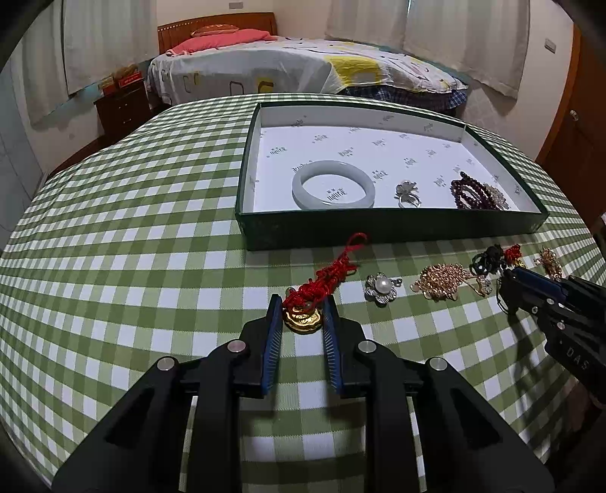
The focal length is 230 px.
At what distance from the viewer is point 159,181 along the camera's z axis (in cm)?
20.5

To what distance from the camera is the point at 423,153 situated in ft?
0.84

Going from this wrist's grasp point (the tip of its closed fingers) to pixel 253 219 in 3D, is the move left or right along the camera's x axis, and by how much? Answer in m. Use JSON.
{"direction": "left", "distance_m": 0.027}

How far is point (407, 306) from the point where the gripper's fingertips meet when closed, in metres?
0.07

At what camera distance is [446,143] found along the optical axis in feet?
0.95

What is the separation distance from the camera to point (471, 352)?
0.11m

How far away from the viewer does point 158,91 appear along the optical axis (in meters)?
1.33

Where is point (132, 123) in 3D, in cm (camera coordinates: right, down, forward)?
(-142.6, -101.1, 136.6)

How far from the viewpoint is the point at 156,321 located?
0.12 meters

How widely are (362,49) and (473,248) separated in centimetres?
152.7

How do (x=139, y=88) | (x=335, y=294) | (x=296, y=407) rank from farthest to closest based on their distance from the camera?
(x=139, y=88), (x=335, y=294), (x=296, y=407)

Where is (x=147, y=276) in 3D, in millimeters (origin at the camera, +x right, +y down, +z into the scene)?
(-110, 22, 137)

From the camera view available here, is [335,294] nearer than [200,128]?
Yes

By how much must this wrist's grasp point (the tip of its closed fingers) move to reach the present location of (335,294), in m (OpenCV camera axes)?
(0.020, -0.005, 0.005)

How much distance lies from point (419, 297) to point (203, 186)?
7.82 inches

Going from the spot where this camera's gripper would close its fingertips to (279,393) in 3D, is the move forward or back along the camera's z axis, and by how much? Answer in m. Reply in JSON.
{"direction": "back", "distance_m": 0.031}

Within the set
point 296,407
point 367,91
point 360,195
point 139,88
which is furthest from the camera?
point 139,88

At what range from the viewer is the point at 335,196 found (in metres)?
0.19

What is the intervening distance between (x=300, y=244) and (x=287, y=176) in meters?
0.08

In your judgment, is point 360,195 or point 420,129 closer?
point 360,195

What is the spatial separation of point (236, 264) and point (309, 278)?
48 mm

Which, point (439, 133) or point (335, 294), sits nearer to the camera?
point (335, 294)

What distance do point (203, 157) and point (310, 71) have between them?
0.42 m

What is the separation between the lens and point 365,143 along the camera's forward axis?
0.26m

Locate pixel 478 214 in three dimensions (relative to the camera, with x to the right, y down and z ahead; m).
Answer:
(0.135, -0.023, 0.141)

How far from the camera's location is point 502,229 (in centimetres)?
16.3

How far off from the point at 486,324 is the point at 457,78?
179.9 centimetres
